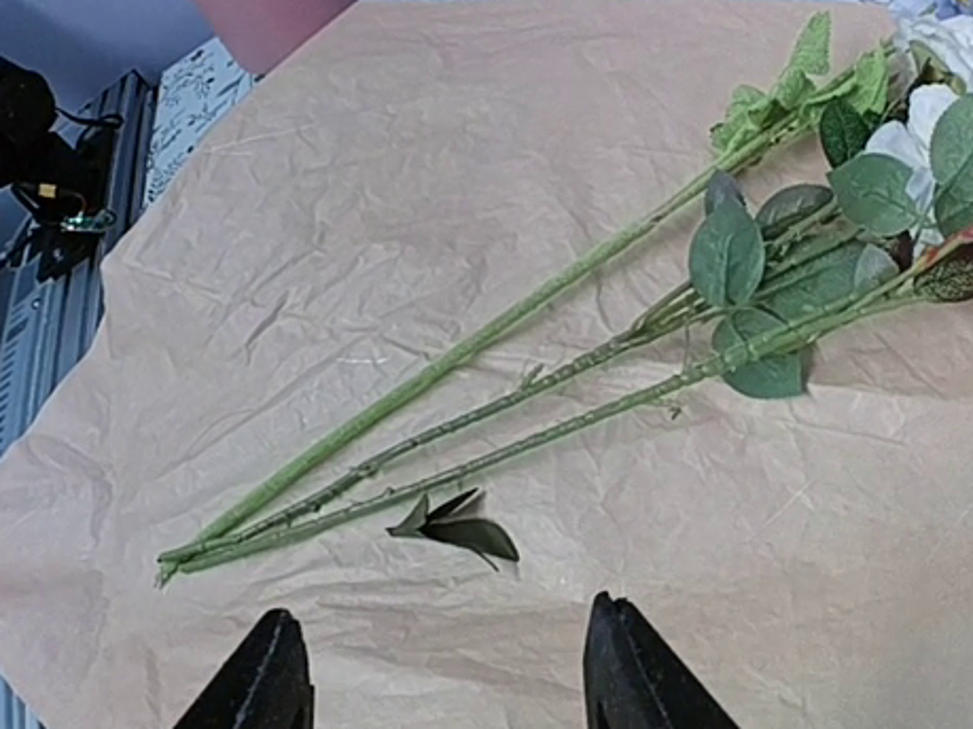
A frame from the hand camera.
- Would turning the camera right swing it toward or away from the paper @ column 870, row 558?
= toward
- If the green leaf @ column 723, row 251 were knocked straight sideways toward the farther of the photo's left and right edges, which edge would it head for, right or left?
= left
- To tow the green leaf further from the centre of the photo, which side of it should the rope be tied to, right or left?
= right
